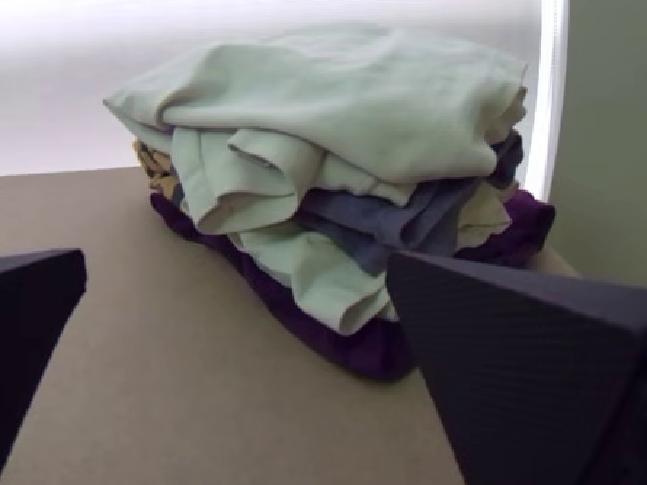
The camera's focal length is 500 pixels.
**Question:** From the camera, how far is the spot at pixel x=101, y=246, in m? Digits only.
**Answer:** 0.383

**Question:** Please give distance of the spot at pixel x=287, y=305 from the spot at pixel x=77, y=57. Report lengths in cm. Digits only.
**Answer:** 44.7

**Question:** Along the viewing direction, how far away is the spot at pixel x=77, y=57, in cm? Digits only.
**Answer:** 53.4

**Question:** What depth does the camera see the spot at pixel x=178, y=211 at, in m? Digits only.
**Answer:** 0.400

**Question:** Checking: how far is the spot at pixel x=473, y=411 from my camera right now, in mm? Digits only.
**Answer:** 82

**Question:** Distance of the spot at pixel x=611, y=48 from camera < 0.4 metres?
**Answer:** Nope

